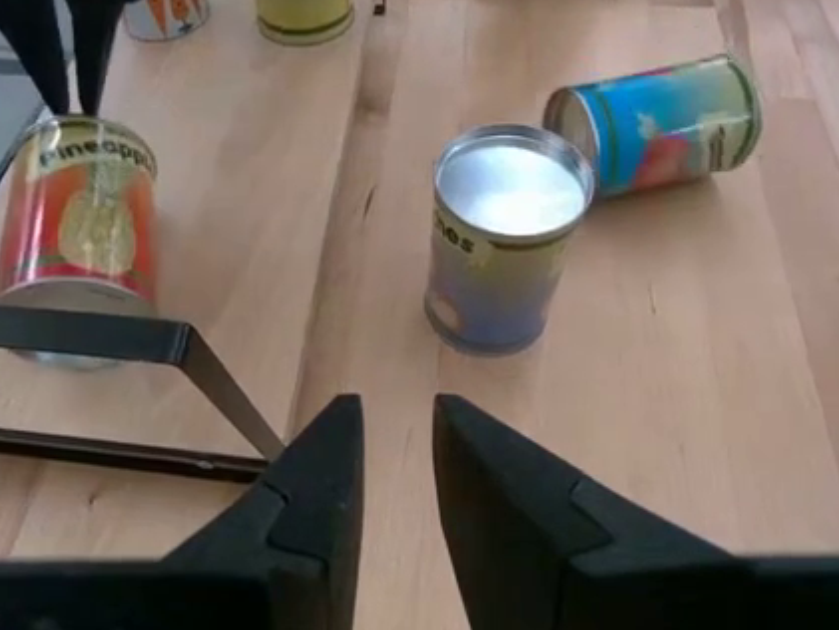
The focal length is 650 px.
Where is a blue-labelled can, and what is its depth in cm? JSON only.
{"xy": [511, 172], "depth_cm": 28.3}
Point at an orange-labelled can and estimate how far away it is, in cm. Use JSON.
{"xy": [76, 244], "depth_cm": 26.7}
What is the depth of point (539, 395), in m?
0.33
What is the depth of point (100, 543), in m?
0.30
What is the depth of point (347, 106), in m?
0.39
